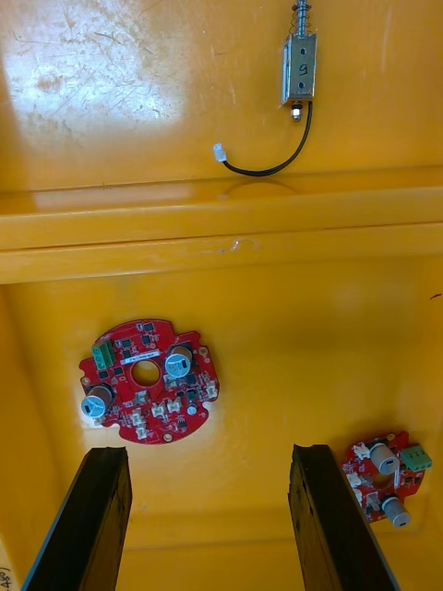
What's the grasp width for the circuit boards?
9.3cm.

